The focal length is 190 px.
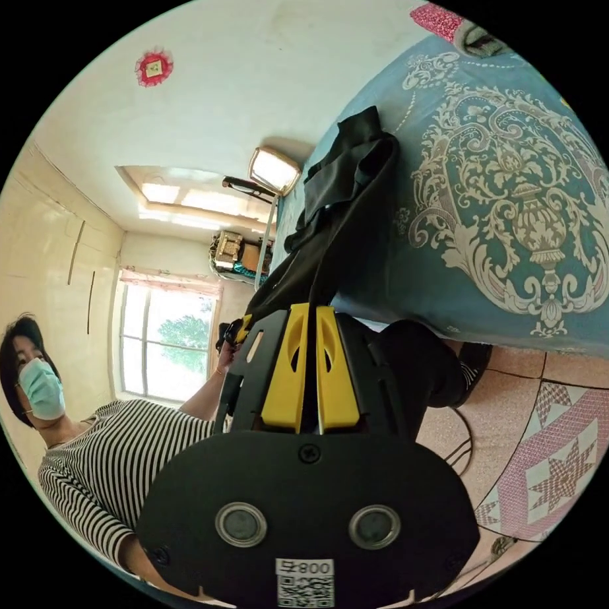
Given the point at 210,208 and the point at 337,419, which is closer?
the point at 337,419

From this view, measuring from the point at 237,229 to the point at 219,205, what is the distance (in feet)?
1.90

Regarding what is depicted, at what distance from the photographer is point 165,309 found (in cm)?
326.0

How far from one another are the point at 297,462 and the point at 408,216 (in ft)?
1.32

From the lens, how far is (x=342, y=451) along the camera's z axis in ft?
0.14

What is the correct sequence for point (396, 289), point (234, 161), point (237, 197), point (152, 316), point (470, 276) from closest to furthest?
point (470, 276)
point (396, 289)
point (234, 161)
point (237, 197)
point (152, 316)

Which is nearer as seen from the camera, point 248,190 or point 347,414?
point 347,414

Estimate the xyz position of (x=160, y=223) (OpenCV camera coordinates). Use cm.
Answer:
(-261.9, -149.0, 260.5)

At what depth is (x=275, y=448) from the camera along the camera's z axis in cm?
4.4

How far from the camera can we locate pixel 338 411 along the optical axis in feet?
0.20

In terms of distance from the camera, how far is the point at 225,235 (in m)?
2.71

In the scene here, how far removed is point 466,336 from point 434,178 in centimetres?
30.1

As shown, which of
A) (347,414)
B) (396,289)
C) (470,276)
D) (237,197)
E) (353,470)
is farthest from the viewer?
(237,197)

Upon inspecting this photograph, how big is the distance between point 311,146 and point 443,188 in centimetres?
120.0

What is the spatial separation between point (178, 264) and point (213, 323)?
1.39m

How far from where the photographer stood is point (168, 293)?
324.9 cm

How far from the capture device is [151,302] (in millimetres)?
3146

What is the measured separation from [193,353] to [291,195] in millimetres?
3710

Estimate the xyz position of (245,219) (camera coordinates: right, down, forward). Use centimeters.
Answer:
(-88.9, -126.9, 253.5)

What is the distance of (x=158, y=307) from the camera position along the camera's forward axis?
3205 mm

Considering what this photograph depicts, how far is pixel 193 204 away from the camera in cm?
214.6

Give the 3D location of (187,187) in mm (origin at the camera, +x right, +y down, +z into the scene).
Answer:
(-1403, -1402, 1718)

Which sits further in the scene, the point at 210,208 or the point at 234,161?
the point at 210,208
